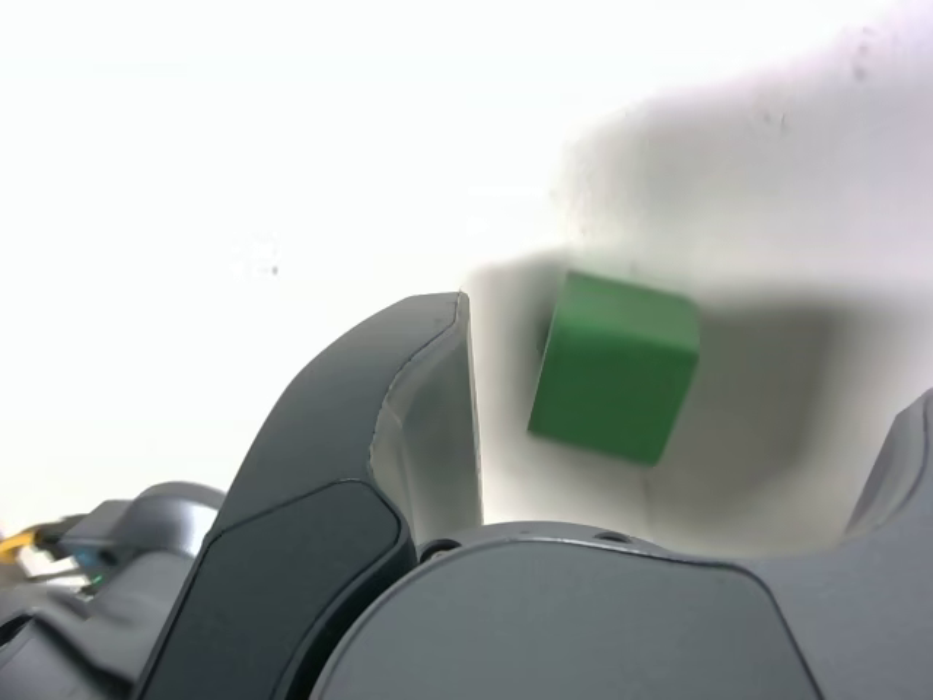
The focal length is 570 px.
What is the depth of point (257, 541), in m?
0.068
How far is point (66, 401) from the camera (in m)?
0.283
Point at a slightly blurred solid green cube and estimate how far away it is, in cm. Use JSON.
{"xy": [615, 366], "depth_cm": 15.4}
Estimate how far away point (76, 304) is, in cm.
25.1
